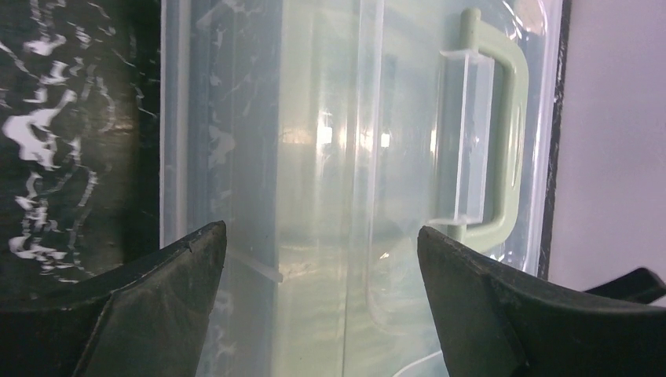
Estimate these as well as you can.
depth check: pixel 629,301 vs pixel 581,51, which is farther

pixel 581,51

